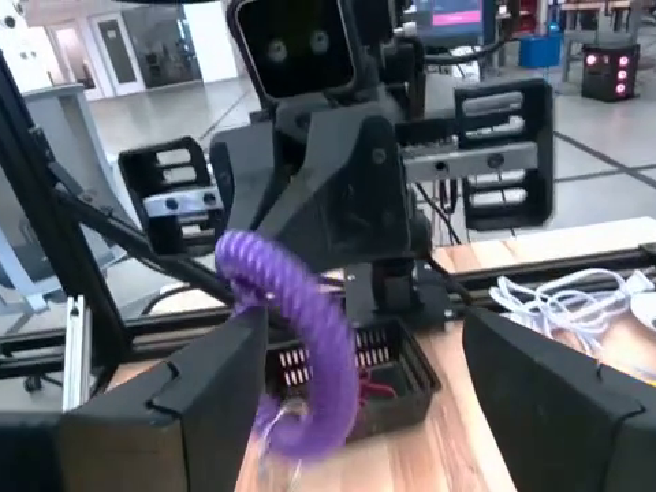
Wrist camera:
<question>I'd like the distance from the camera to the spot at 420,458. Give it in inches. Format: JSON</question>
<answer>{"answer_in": 15.1}</answer>
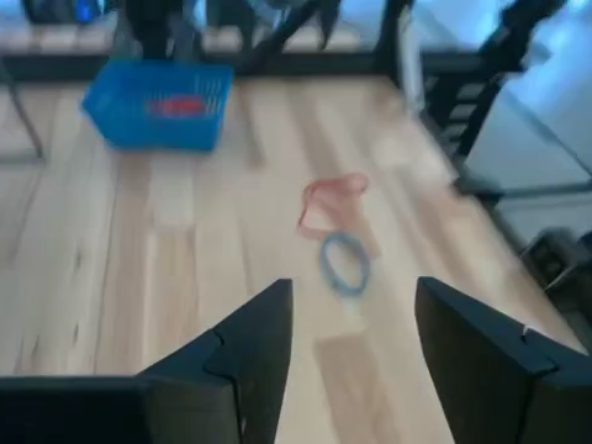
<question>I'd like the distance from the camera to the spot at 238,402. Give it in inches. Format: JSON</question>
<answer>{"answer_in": 2.3}</answer>
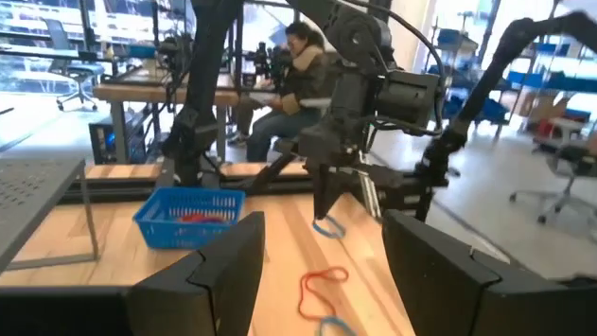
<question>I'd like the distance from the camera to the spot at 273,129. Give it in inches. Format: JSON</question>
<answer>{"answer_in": 77.9}</answer>
